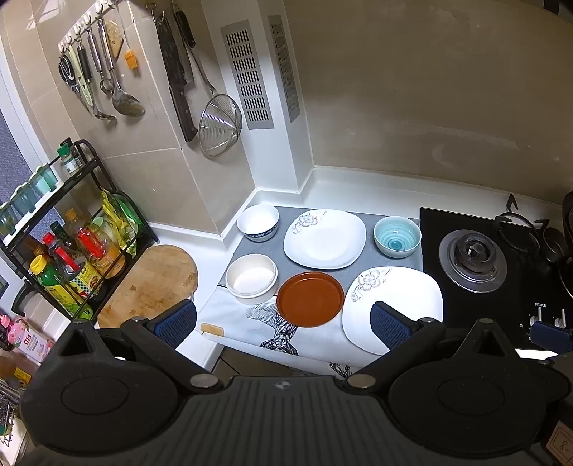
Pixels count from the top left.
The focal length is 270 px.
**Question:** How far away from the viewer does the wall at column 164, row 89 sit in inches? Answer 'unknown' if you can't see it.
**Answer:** About 16.7 in.

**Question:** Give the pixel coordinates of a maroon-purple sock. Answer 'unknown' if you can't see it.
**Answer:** unknown

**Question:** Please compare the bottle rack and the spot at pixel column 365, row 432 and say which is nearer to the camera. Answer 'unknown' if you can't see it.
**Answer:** The spot at pixel column 365, row 432.

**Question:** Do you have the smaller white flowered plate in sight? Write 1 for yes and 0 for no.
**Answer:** 1

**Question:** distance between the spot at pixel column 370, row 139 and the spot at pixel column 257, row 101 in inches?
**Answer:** About 13.3 in.

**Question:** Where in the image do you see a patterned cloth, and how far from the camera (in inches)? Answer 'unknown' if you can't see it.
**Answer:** column 250, row 322, 21.4 in

